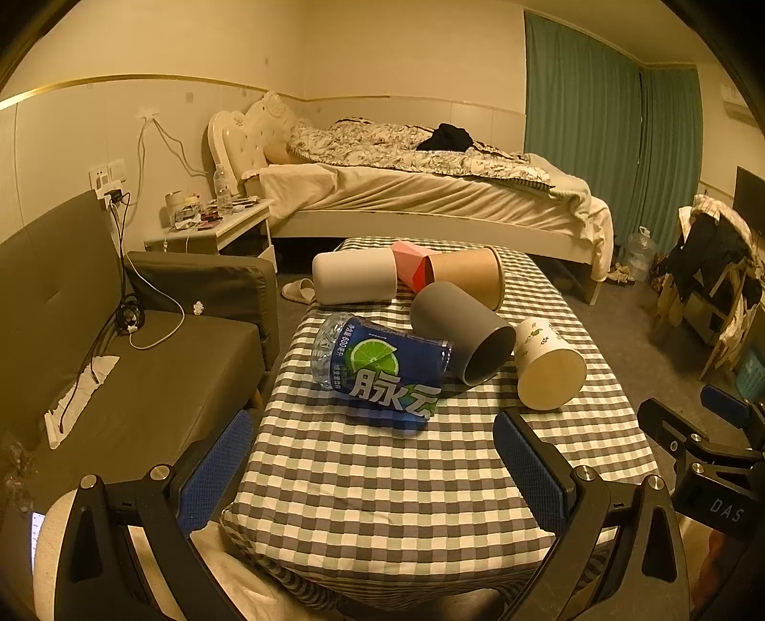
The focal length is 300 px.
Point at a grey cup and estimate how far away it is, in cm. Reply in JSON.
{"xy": [444, 313], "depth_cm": 27.4}
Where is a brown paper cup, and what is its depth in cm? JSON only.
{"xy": [476, 270], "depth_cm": 32.9}
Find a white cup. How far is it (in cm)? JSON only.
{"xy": [551, 369], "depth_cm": 22.3}
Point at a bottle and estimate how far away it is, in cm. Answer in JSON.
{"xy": [219, 179], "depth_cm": 91.0}
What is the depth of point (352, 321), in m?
0.242
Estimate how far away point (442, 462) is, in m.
0.209
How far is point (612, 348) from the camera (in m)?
1.078
